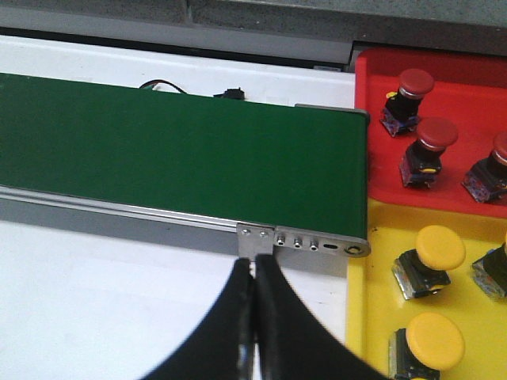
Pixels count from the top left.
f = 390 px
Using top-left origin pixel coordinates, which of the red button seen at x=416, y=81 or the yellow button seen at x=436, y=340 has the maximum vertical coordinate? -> the yellow button
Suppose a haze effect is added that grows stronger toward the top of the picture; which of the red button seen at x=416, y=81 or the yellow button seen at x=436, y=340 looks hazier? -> the red button
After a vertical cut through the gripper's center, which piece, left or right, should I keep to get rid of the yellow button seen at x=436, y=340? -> left
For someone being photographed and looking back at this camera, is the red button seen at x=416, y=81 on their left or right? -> left
